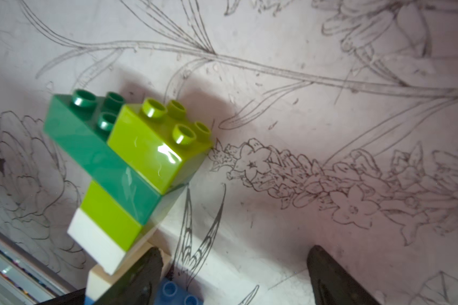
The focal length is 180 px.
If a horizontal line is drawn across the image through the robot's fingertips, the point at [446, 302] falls below it.
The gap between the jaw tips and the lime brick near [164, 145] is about 0.07 meters.
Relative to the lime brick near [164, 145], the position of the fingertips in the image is lower.
